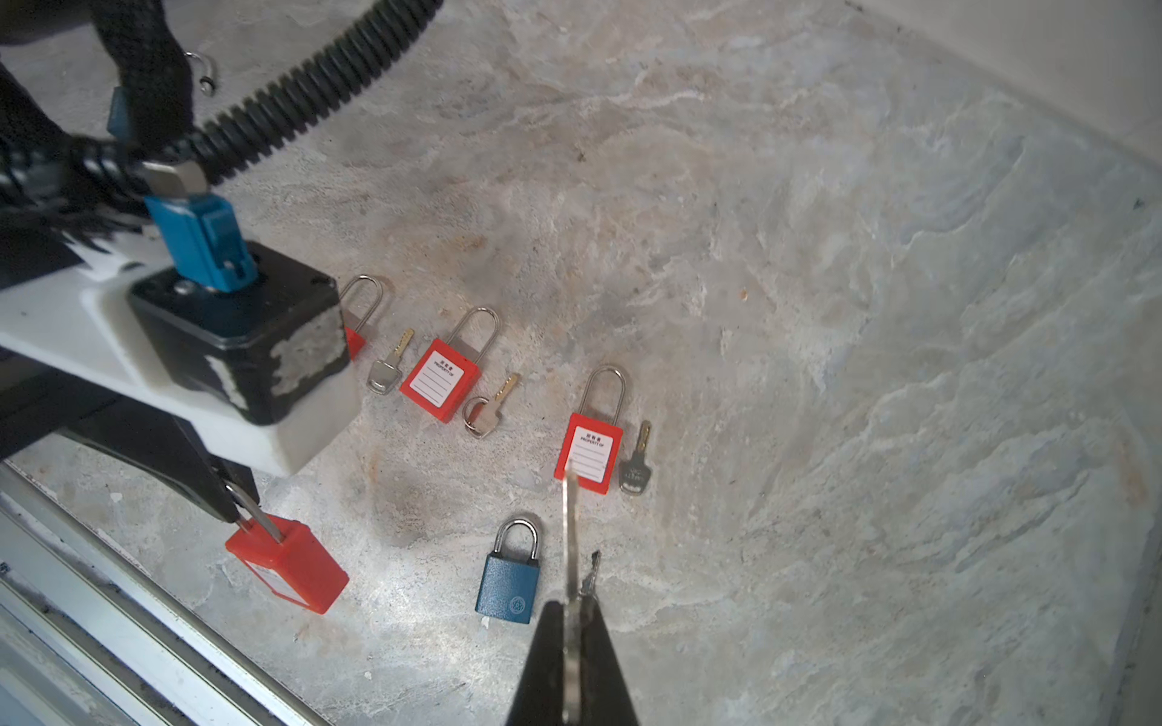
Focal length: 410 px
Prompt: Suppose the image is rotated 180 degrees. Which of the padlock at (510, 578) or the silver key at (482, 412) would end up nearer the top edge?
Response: the padlock

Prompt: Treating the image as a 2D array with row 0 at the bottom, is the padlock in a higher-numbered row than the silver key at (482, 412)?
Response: no

